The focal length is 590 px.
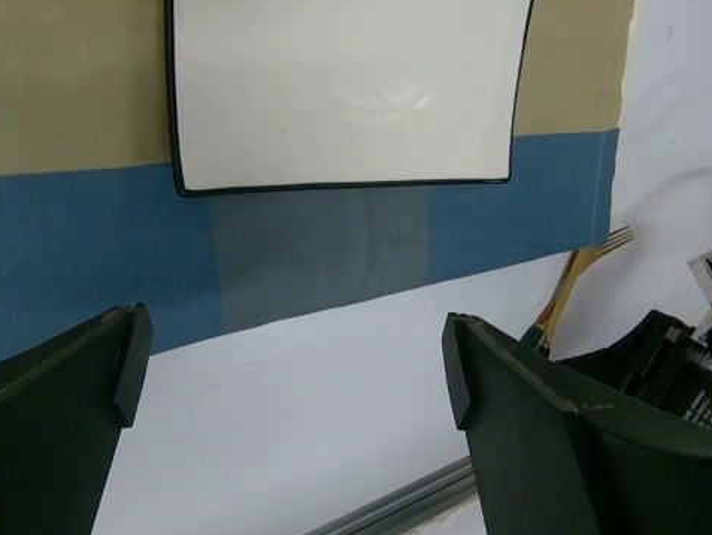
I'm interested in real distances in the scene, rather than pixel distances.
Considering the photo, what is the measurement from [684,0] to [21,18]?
45.8cm

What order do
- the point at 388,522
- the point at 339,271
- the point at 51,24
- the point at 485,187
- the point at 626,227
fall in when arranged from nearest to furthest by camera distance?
the point at 51,24 < the point at 339,271 < the point at 485,187 < the point at 388,522 < the point at 626,227

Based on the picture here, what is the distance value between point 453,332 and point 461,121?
0.706ft

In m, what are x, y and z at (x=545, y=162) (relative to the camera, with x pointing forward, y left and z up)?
(0.409, -0.129, 0.072)

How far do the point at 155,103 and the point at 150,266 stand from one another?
0.073 metres

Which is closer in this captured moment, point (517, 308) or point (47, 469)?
point (47, 469)

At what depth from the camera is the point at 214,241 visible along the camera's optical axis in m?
0.280

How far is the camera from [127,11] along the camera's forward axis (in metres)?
0.225

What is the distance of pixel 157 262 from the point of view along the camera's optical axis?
0.267m

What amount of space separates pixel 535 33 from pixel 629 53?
113 mm

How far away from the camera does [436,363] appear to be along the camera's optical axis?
1.410 ft

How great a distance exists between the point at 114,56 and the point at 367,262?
17.3 cm

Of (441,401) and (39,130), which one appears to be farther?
(441,401)

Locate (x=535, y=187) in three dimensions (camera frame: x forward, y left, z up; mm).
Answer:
(410, -122, 55)

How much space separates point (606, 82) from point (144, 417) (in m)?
0.375

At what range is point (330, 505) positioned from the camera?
417 mm

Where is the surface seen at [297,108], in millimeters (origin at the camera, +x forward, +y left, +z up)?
(284, 29, 78)

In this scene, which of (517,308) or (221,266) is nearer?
(221,266)

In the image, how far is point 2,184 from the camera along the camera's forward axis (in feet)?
0.720

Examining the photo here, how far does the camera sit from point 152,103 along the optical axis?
243 millimetres

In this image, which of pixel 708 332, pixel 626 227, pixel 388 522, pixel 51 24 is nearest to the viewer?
pixel 51 24

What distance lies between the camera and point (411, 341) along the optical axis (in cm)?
40.4

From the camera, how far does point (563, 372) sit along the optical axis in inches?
4.13
